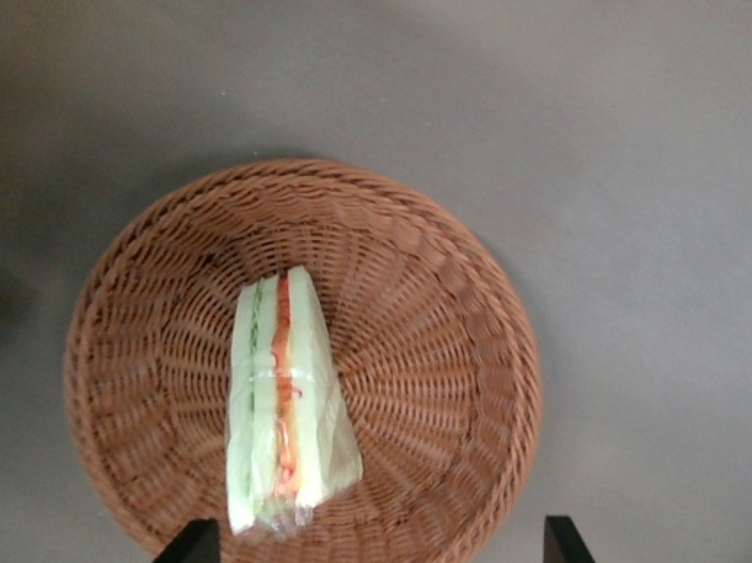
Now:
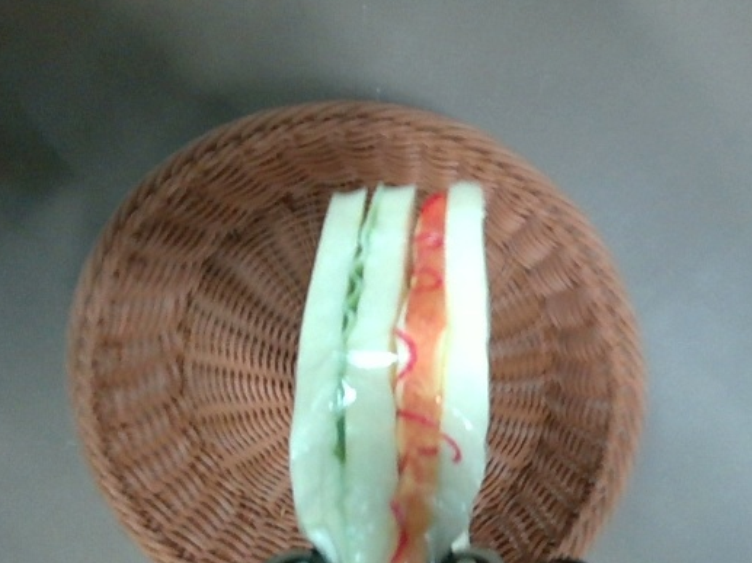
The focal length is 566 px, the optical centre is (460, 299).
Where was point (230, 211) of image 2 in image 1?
[168, 282]
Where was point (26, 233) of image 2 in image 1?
[16, 352]
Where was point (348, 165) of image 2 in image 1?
[246, 217]
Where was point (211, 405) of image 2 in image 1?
[202, 444]
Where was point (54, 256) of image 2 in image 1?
[43, 364]
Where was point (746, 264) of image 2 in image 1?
[593, 196]
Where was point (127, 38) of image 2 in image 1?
[48, 175]
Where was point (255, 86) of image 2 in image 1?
[159, 180]
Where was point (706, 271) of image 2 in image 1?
[562, 212]
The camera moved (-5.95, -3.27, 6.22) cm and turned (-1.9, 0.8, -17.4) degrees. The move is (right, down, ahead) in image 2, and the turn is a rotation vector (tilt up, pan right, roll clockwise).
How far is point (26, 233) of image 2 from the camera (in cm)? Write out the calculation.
In image 1: (16, 352)
Lens distortion: small
Without the rotation = (16, 352) rotated by (1.9, -0.8, 17.4) degrees = (10, 196)
Disparity in y = 196 - 233 = -37 px
Pixels from centre = 196 - 299 = -103 px
Depth = (focal length * move down - pixels from centre * move ahead) / disparity = (566 * (-3.27) - (-103) * 6.22) / (-37) = (-1850.82 - (-640.66)) / (-37) = -1210.16 / (-37) = 32.7 cm
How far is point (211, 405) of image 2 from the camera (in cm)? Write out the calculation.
In image 1: (202, 444)
Lens distortion: small
Without the rotation = (202, 444) rotated by (1.9, -0.8, 17.4) degrees = (165, 341)
Disparity in y = 341 - 405 = -64 px
Pixels from centre = 341 - 299 = 42 px
Depth = (focal length * move down - pixels from centre * move ahead) / disparity = (566 * (-3.27) - 42 * 6.22) / (-64) = (-1850.82 - 261.24) / (-64) = -2112.06 / (-64) = 33.0 cm
